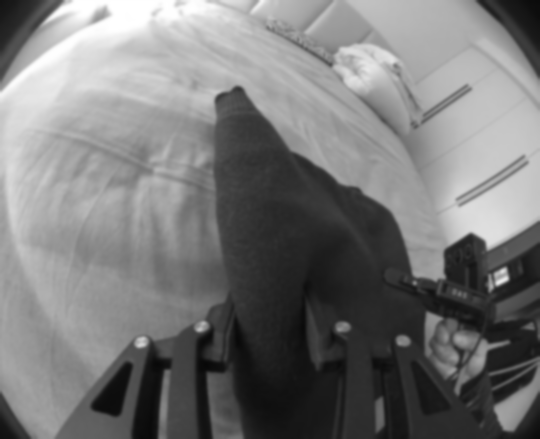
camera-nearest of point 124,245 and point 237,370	Point 237,370
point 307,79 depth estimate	20.7 in
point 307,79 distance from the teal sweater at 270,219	25.6 in
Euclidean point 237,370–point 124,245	4.0 in
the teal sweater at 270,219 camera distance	4.3 in
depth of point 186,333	2.7 in
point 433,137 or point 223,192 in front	Point 223,192
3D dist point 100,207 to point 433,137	99.4 in
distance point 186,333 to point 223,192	3.1 in
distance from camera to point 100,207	4.1 in
